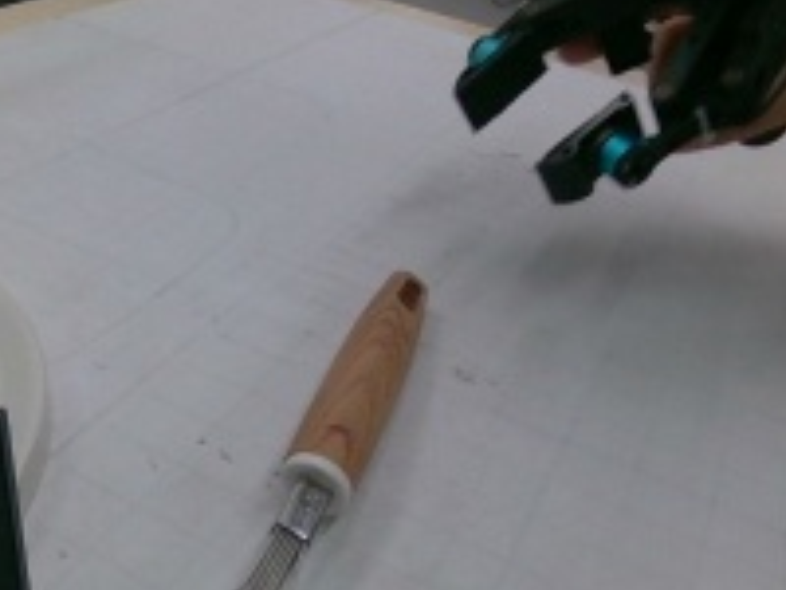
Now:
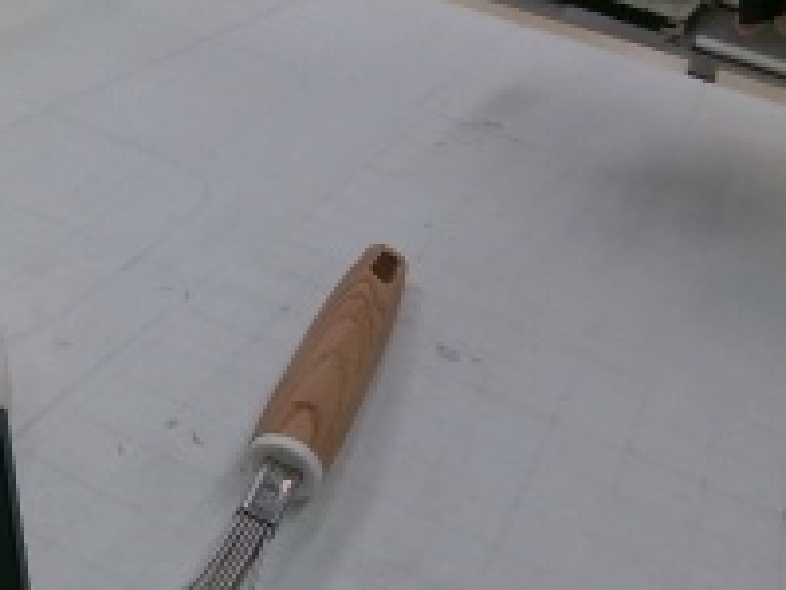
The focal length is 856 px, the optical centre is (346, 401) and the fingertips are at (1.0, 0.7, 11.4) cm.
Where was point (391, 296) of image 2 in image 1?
[414, 323]
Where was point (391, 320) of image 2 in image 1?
[413, 345]
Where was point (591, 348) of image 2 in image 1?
[603, 372]
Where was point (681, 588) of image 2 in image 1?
out of view
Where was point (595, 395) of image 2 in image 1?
[607, 417]
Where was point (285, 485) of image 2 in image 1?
[317, 502]
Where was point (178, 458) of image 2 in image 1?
[208, 474]
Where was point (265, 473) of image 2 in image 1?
[299, 491]
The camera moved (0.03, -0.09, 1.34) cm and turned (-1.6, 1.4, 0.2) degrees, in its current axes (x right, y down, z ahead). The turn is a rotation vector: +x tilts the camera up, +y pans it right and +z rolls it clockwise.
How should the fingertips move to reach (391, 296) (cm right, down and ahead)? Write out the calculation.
Same point in image 1: (414, 323)
Lens distortion: small
Without the rotation = (414, 323) rotated by (1.6, -1.4, -0.2) degrees = (393, 299)
Parallax in y = 299 - 296 = 3 px, too small to triangulate
Depth by eye ≈ 28.2 cm
Right of the camera = (x - centre x) * depth / focal length = (391 - 346) * 28.2 / 856 = 1.5 cm
Down from the camera = (y - centre y) * depth / focal length = (296 - 401) * 28.2 / 856 = -3.5 cm
Offset = (right, down, depth) - fingertips = (1.5, -3.5, 28.2) - (1.0, 0.7, 11.4) = (0.5, -4.2, 16.8) cm
If I closed now, would that point be between the fingertips? no
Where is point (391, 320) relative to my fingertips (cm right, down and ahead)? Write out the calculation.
Same point in image 1: (413, 345)
Lens distortion: small
Without the rotation = (413, 345) rotated by (1.6, -1.4, -0.2) degrees = (392, 321)
Parallax in x = 392 - 391 = 1 px, too small to triangulate
Depth by eye ≈ 27.7 cm
Right of the camera = (x - centre x) * depth / focal length = (391 - 346) * 27.7 / 856 = 1.5 cm
Down from the camera = (y - centre y) * depth / focal length = (320 - 401) * 27.7 / 856 = -2.6 cm
Offset = (right, down, depth) - fingertips = (1.5, -2.6, 27.7) - (1.0, 0.7, 11.4) = (0.5, -3.3, 16.3) cm
If I closed now, would that point be between the fingertips? no
